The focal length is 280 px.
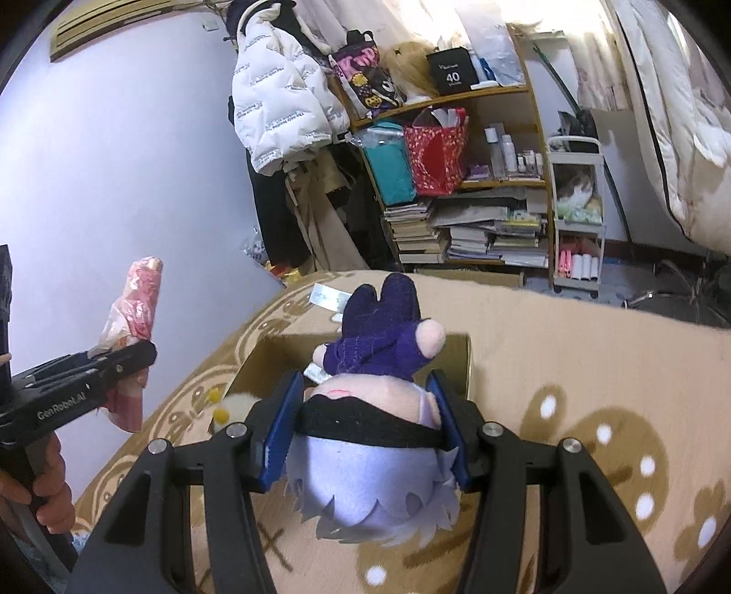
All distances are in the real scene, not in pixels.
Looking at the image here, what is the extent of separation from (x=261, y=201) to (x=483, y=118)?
0.978 meters

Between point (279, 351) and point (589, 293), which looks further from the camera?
point (589, 293)

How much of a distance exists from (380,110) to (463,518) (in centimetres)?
114.6

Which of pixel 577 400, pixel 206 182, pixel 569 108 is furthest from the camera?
pixel 206 182

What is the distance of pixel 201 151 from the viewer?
103.1 centimetres

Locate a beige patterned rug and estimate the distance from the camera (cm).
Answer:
[571, 389], 25.0 cm

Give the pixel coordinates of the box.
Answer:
(462, 366)

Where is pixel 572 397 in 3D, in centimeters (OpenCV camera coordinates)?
(23.5, 10.6, 24.1)

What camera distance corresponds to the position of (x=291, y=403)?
0.312 ft

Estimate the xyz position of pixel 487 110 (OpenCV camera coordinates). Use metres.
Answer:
(0.472, -0.741, 0.821)

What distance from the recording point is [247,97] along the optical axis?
2.364 feet

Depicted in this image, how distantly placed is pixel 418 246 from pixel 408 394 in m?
1.125

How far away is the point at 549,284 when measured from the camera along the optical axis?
0.930m

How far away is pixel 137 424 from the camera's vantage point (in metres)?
0.142

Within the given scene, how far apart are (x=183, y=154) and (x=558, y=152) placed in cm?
148.7

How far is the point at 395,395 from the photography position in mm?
94

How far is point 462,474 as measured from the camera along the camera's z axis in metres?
0.065

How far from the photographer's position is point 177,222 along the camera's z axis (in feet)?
3.376

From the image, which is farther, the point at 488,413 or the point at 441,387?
the point at 488,413
